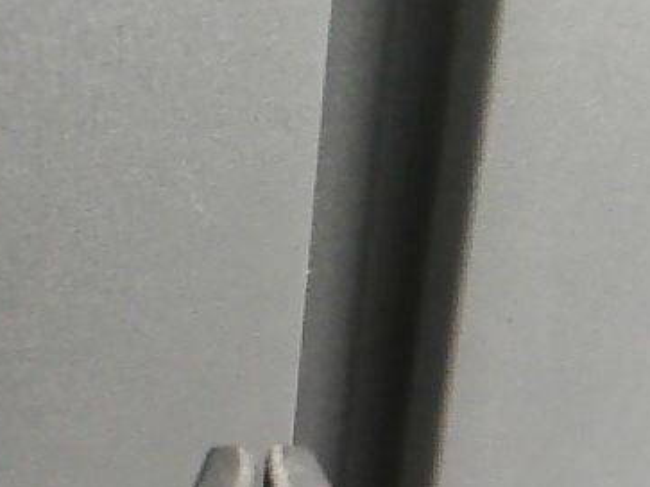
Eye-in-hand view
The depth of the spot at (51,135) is 130 mm.
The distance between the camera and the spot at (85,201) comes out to 136 mm.
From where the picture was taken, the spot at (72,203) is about 135 mm away.
